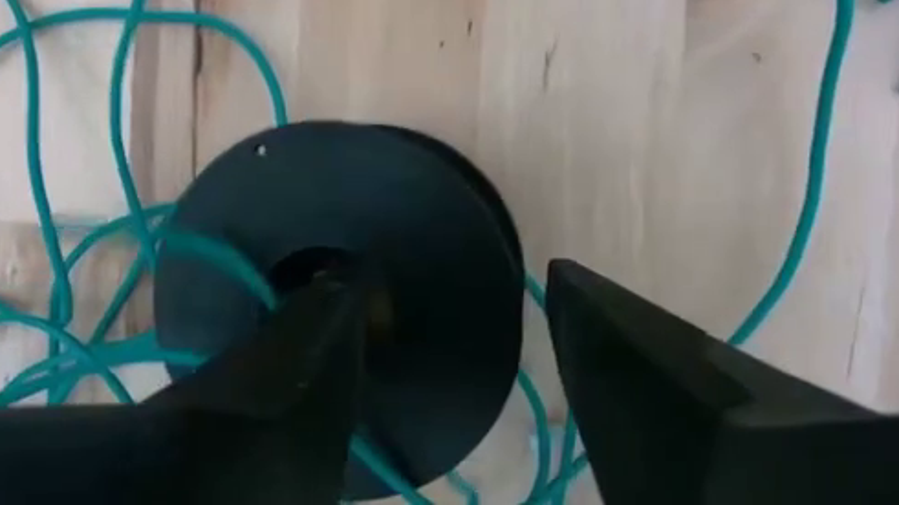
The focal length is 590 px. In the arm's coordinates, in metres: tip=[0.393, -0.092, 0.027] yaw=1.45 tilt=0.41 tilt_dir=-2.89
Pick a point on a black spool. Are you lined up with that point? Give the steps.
Black spool: at (420, 238)
Where the gripper would land: (461, 279)
Error right in the image ≈ -0.005 m
Error up in the image ≈ 0.009 m
Image right, in the arm's axes = (cos(yaw), sin(yaw)) = (cos(1.45), sin(1.45)) = (0.121, 0.993)
Image up, in the arm's axes = (-sin(yaw), cos(yaw)) = (-0.993, 0.121)
Move = error right × image right + error up × image up = -0.005 × (0.121, 0.993) + 0.009 × (-0.993, 0.121) = (-0.010, -0.004) m
Target = tip + move = (0.393, -0.092) + (-0.010, -0.004) = (0.383, -0.096) m
Length of the move = √((-0.010)² + (-0.004)²) = 0.011 m
Lined up (within 0.02 m)? 0.011 < 0.02, so yes
